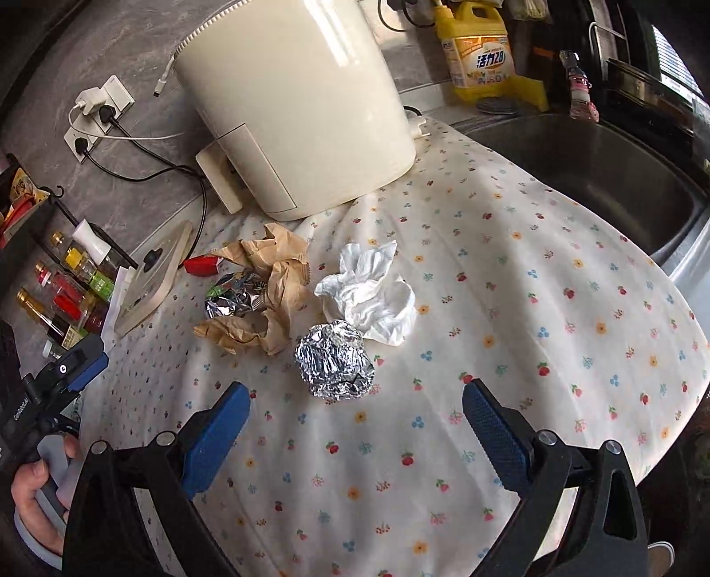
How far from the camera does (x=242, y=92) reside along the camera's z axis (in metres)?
0.17

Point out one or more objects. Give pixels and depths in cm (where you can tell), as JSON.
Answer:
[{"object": "sink", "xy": [590, 177]}, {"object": "shiny foil wrapper", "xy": [233, 297], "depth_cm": 21.1}, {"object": "crumpled white tissue", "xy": [370, 297], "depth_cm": 18.3}, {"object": "detergent bottle", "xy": [481, 49]}, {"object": "foil ball", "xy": [335, 366], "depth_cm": 14.3}, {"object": "small red carton", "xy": [202, 266], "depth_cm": 30.0}]

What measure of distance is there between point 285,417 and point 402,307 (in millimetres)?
108

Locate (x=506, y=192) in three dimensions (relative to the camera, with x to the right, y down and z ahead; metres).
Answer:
(0.130, -0.095, 0.194)

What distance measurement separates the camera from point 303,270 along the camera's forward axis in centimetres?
20.8

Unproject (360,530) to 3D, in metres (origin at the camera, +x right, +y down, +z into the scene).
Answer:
(0.003, 0.123, 0.111)

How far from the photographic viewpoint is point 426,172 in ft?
0.86

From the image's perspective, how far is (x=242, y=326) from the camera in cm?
19.3

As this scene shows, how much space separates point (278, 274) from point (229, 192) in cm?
22.2

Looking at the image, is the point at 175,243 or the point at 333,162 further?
the point at 175,243

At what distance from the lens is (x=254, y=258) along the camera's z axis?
20.3 cm

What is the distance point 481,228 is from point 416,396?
0.13m

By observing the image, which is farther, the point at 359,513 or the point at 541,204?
the point at 541,204

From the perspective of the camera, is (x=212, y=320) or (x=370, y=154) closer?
(x=212, y=320)

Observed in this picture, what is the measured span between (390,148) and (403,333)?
0.19 meters

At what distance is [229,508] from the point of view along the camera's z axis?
5.50 inches

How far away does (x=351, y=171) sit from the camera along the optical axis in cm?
25.2

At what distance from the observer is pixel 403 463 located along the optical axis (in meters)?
0.13
